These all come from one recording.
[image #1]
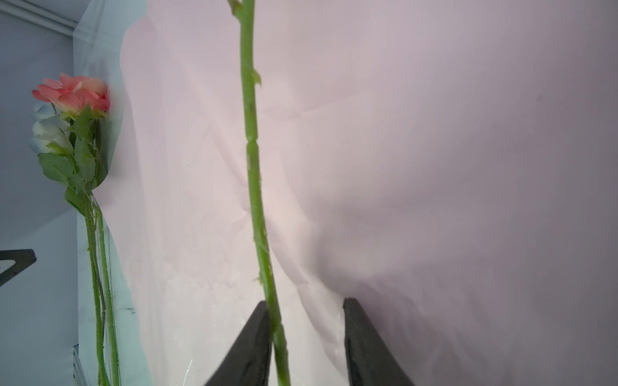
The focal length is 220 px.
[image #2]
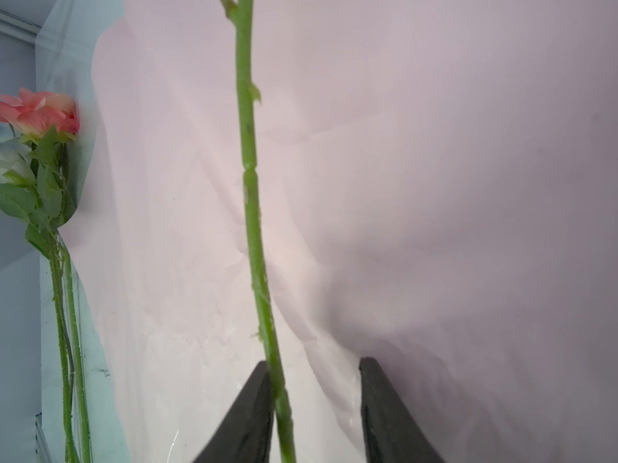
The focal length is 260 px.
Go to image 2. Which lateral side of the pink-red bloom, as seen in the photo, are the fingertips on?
right
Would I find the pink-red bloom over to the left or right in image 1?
left
